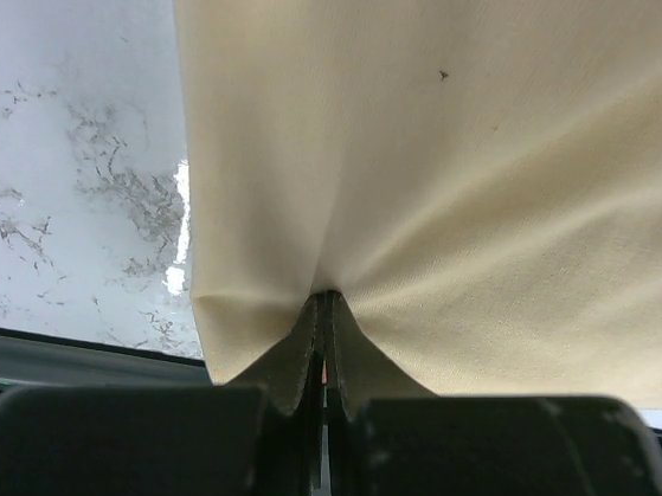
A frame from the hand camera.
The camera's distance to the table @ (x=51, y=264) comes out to 0.143 metres.
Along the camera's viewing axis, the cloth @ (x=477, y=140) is 0.104 metres out.
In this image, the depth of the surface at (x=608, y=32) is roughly 0.086 metres.
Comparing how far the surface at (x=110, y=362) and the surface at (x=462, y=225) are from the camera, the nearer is the surface at (x=462, y=225).
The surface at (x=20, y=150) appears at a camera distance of 0.113 metres.
